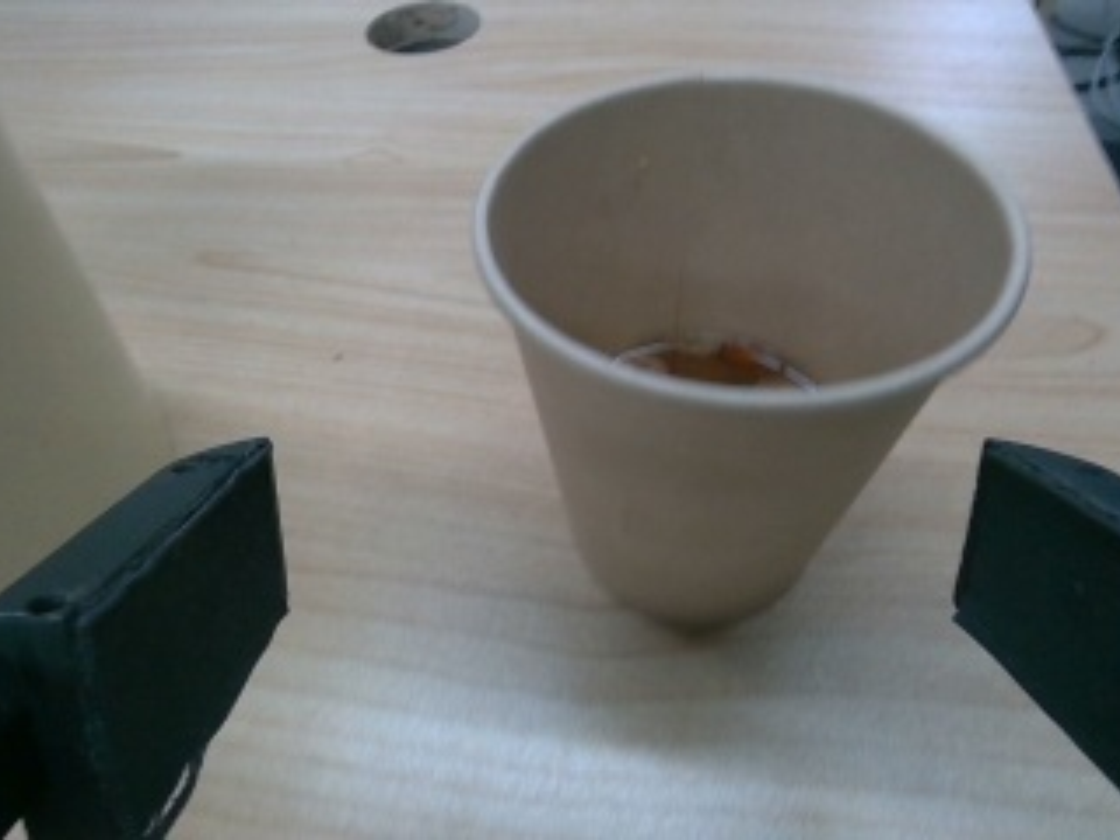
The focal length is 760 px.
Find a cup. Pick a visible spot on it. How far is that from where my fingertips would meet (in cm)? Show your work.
Where the fingertips would meet: pixel (615, 464), depth ≈ 11.2 cm
Cup: pixel (750, 211), depth ≈ 14.5 cm
Ahead = object depth - fingertip depth = 14.5 - 11.2 = 3.3 cm
Right of the fingertips ≈ 2.9 cm
Down from the fingertips ≈ -4.6 cm
Straight-line distance = sqrt(ahead^2 + right^2 + down^2) = sqrt(3.3^2 + 2.9^2 + (-4.6)^2) = 6.4 cm
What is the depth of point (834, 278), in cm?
14.4
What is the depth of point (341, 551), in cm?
16.8
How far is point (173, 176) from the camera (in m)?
0.27
